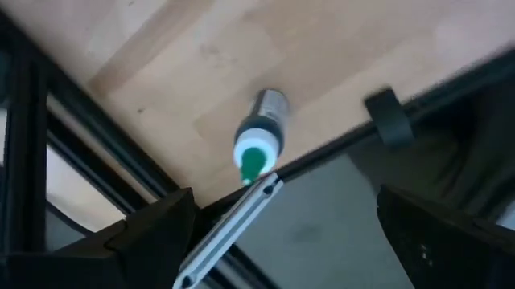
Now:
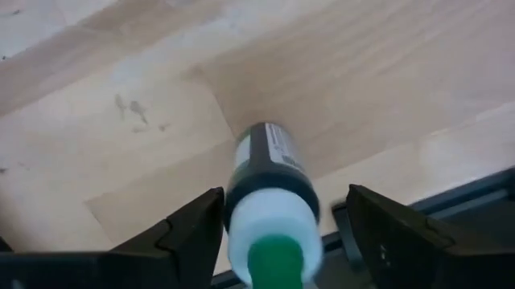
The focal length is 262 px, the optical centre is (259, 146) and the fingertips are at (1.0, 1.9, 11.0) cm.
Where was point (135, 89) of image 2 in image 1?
[211, 38]
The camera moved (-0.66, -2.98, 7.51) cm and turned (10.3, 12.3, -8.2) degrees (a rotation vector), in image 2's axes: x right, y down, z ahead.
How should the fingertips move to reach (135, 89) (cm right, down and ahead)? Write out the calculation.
Match in image 1: (211, 38)
Lens distortion: small
Corrected for the turn = (211, 38) rotated by (-10.3, -12.3, 8.2) degrees = (167, 76)
Parallax in x = 167 − 135 = 32 px
Pixels from centre = 167 − 259 = -92 px
Depth = (focal length × move right − pixels from centre × move ahead) / parallax = (262 × (-0.66) − (-92) × 7.51) / 32 = (-172.92 − (-690.92)) / 32 = 518 / 32 = 16.2 cm
Right of the camera ≈ -7.8 cm
Down from the camera ≈ -3.6 cm
Offset = (right, down, depth) − fingertips = (-7.8, -3.6, 16.2) − (1.0, 1.9, 11.0) = (-8.8, -5.5, 5.2) cm
If I closed now, would that point be between the fingertips? no
